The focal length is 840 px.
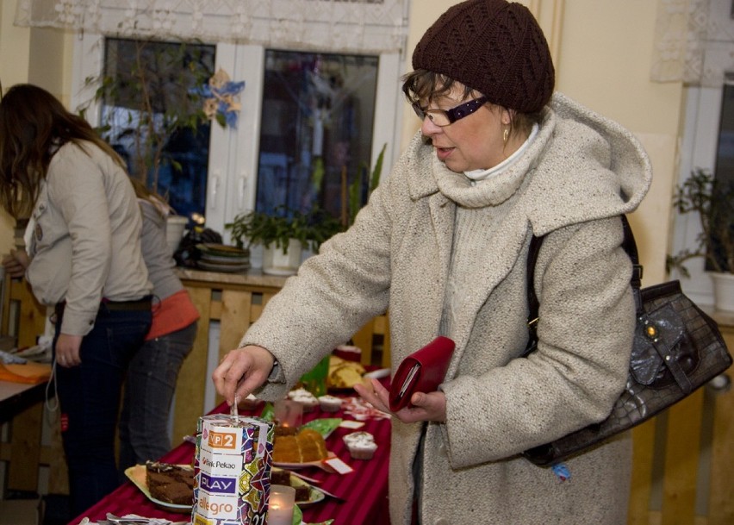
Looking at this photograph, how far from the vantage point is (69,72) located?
4.04 m

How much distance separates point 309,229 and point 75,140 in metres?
1.25

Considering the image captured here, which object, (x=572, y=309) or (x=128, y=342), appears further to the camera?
(x=128, y=342)

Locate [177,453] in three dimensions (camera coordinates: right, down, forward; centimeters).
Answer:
(-44, 44, 193)

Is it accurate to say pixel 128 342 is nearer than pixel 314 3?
Yes

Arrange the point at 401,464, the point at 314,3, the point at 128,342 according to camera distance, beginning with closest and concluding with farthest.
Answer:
the point at 401,464 < the point at 128,342 < the point at 314,3

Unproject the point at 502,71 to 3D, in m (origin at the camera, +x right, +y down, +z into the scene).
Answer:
(0.21, -0.30, 1.31)

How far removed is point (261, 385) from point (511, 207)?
528 mm

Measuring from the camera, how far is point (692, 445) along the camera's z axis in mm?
3418

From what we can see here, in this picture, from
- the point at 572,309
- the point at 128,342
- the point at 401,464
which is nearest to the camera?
the point at 572,309

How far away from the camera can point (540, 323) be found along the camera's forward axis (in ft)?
4.30

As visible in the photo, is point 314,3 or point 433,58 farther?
point 314,3

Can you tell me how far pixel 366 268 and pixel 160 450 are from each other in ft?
5.78

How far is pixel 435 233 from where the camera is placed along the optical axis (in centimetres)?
144

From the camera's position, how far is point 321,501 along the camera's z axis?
1728 millimetres

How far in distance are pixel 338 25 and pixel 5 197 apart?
5.44ft

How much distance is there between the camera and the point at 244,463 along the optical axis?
1086 mm

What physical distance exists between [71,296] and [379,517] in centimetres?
130

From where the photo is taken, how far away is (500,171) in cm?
139

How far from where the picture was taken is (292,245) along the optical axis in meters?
3.74

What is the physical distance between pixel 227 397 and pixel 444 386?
35 cm

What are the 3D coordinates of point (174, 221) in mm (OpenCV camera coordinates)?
(-844, -181, 3672)

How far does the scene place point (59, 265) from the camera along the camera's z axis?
2742 mm
